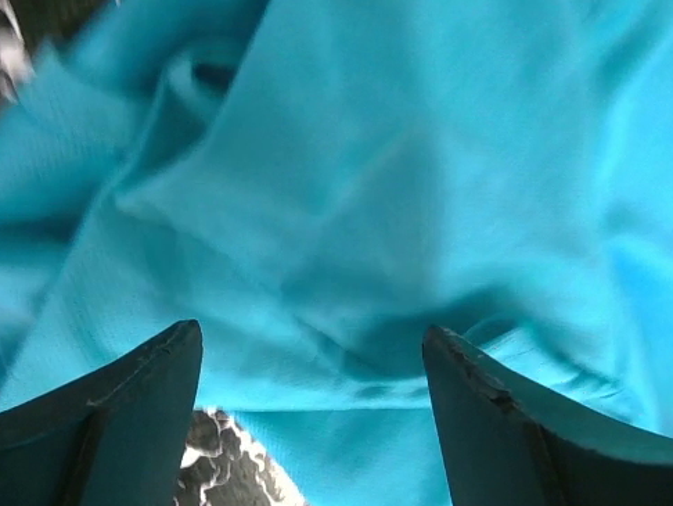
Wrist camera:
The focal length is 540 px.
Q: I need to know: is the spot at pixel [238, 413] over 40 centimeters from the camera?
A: no
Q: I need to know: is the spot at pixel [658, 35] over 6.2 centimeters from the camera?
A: yes
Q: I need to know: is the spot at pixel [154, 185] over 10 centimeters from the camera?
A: yes
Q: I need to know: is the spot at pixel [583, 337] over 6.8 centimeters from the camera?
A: yes
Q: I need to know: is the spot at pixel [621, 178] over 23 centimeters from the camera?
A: no
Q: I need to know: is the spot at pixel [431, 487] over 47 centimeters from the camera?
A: no
